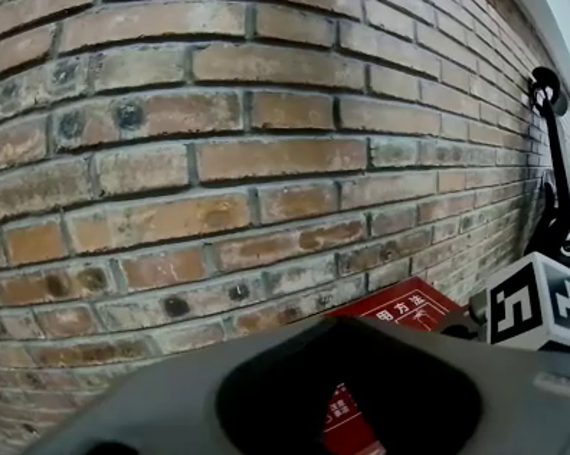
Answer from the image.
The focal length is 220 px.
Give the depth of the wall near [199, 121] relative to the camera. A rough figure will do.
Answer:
23 centimetres
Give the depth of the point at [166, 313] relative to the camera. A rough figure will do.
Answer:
29 centimetres
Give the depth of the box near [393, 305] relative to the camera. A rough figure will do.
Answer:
33 centimetres
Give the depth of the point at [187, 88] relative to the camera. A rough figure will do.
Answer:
22 centimetres
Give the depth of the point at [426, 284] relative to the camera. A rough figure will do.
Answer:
36 centimetres
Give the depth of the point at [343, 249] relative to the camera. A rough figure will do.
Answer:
34 centimetres
